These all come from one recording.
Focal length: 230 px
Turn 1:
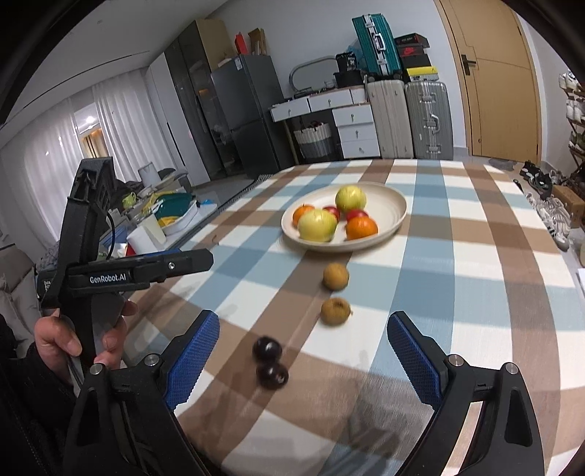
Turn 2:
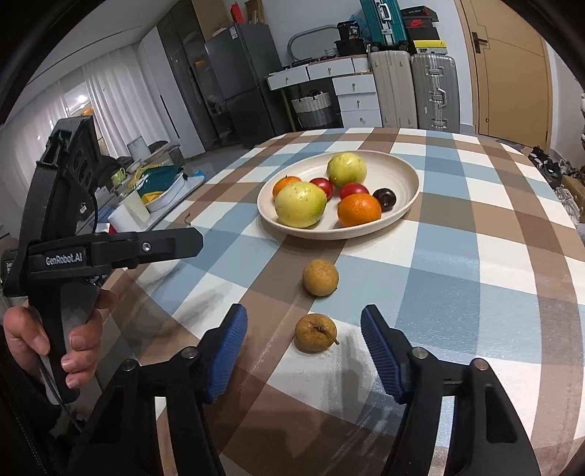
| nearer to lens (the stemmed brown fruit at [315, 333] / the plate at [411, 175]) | the stemmed brown fruit |
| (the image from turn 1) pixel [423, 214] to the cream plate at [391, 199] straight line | 6.0 cm |
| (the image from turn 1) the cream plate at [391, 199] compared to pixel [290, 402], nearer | pixel [290, 402] |
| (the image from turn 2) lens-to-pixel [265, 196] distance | 28.0 cm |
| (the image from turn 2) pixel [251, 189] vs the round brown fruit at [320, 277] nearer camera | the round brown fruit at [320, 277] |
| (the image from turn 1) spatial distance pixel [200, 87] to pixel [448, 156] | 281.2 cm |
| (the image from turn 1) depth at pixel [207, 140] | 253.8 cm |
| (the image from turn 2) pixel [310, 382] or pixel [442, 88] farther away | pixel [442, 88] |
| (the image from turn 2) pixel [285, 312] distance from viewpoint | 17.5 cm |
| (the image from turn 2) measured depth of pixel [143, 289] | 24.5 cm |
